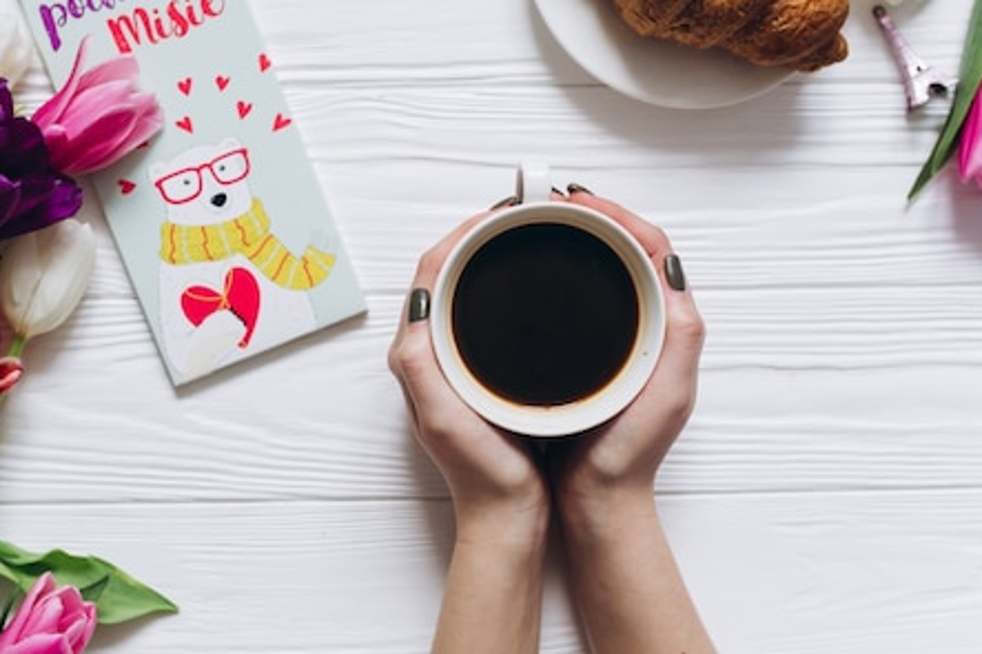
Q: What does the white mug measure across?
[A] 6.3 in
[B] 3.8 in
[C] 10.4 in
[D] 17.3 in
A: B
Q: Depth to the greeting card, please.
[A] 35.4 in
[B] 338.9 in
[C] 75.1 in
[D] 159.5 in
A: A
